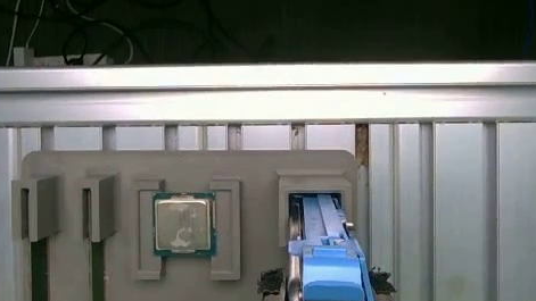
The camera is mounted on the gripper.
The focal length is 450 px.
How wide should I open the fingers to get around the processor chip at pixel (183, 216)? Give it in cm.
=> ~3.5 centimeters.
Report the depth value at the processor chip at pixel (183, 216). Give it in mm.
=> ~263 millimeters.
